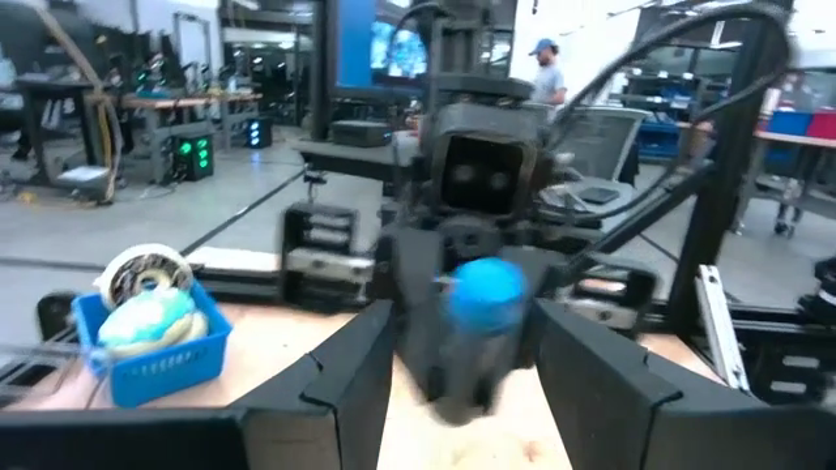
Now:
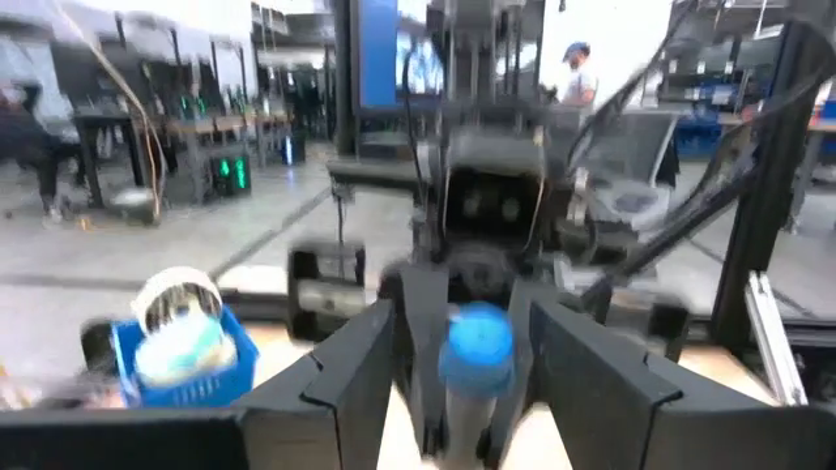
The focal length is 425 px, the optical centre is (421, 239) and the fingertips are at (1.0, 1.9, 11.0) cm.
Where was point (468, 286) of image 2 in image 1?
[458, 251]
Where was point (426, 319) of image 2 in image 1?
[421, 279]
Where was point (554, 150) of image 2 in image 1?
[541, 124]
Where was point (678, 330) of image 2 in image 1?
[641, 308]
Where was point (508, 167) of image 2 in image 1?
[500, 135]
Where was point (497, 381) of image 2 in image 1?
[501, 326]
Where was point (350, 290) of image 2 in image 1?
[340, 254]
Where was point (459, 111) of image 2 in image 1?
[451, 84]
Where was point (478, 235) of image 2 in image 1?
[466, 204]
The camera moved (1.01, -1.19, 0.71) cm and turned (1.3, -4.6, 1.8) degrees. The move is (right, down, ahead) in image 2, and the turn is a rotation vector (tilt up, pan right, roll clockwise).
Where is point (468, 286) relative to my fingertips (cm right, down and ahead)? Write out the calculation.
In image 1: (458, 251)
Lens distortion: small
Corrected for the turn = (458, 251) rotated by (-1.3, 4.6, -1.8) degrees = (493, 259)
Disparity in y = 259 - 286 = -27 px
Pixels from centre = 259 - 239 = 20 px
Depth = (focal length · move down - pixels from centre · move ahead) / disparity = (425 · (-1.19) - 20 · 0.71) / (-27) = (-505.75 - 14.2) / (-27) = -519.95 / (-27) = 19.3 cm
Right of the camera = (x - centre x) · depth / focal length = (468 - 421) · 19.3 / 425 = 2.1 cm
Down from the camera = (y - centre y) · depth / focal length = (286 - 239) · 19.3 / 425 = 2.1 cm
Offset = (right, down, depth) - fingertips = (2.1, 2.1, 19.3) - (1.0, 1.9, 11.0) = (1.1, 0.2, 8.3) cm
Would the fingertips close on that exact spot? no
